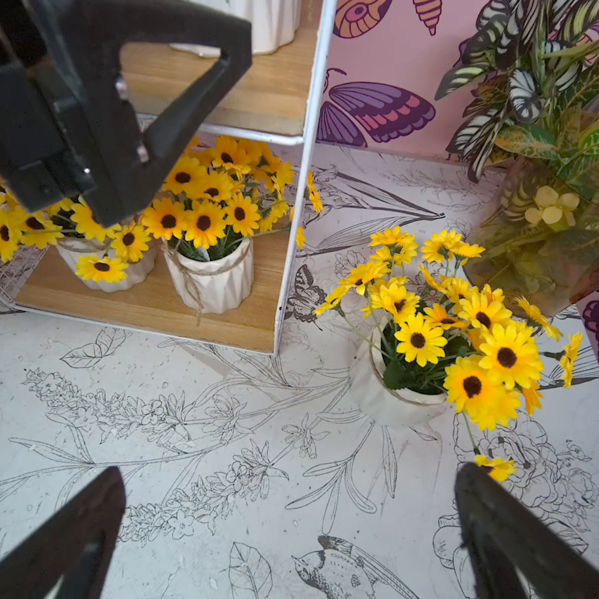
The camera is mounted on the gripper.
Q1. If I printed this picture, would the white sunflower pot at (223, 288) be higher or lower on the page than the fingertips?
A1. In the picture, the white sunflower pot at (223, 288) appears higher than the fingertips.

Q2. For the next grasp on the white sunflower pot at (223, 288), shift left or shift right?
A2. Easy: left.

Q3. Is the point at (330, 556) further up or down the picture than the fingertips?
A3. The point at (330, 556) is further down in the picture.

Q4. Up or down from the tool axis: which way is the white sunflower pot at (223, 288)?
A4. Move down.

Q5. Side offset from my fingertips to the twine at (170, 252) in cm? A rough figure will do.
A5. 11 cm left.

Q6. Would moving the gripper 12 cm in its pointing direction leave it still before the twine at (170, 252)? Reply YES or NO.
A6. YES

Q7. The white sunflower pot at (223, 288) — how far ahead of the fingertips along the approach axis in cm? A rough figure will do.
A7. 24 cm more.

